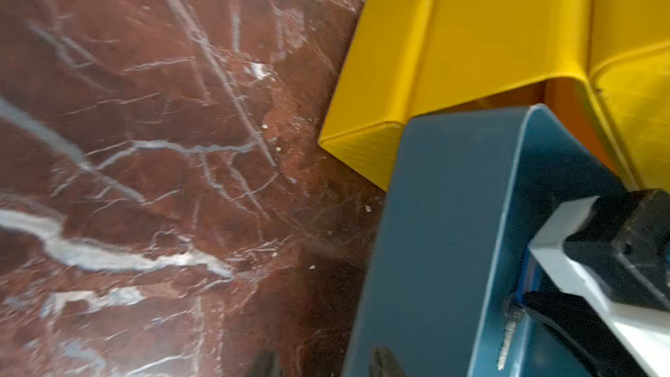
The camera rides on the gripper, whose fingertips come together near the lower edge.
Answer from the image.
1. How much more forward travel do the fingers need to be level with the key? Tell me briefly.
10.9 centimeters along the approach axis.
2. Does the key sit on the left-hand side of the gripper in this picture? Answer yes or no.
no
